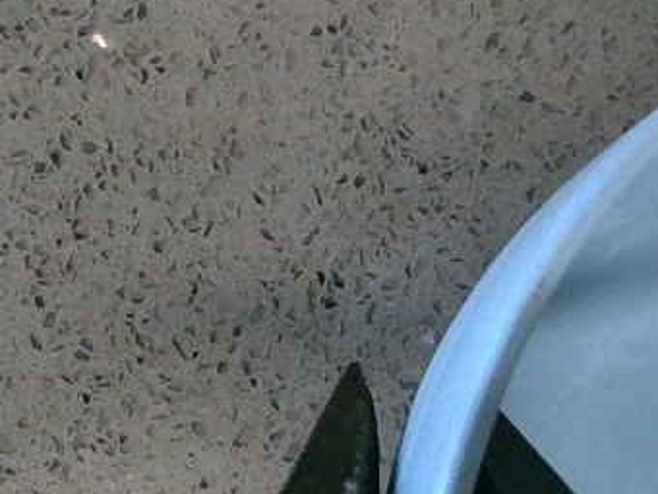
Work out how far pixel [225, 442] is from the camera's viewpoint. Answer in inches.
5.2
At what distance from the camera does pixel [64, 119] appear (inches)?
5.3
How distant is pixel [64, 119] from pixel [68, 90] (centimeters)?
0.5
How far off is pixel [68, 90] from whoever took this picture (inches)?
5.3
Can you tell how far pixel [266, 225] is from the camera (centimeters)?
13.6
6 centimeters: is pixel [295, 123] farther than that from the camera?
yep
